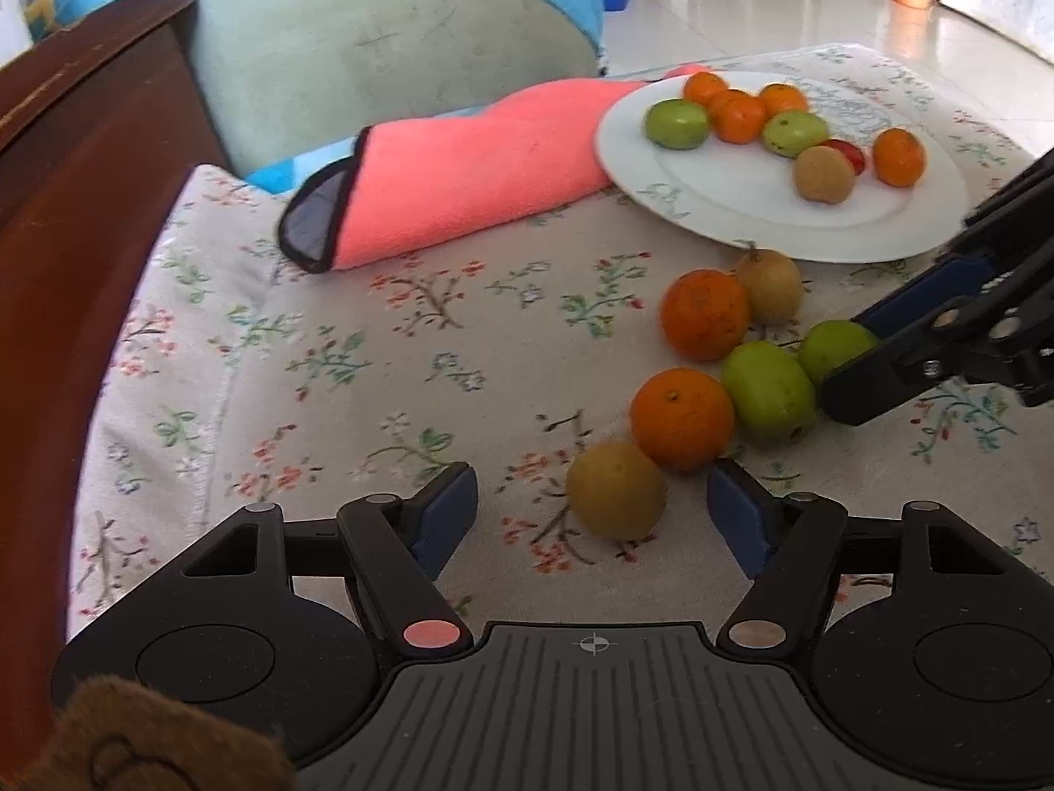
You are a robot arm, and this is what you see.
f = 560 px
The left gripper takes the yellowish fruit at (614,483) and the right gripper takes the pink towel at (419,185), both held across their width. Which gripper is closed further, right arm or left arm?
left arm

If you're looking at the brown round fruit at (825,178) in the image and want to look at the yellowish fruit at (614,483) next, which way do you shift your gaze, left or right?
left

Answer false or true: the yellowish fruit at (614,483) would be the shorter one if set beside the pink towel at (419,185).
true

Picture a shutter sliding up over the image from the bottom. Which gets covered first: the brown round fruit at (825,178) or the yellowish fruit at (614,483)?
the yellowish fruit

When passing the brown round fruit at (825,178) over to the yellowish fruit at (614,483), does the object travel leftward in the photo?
yes

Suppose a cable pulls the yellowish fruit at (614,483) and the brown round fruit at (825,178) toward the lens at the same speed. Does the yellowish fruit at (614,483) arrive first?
yes

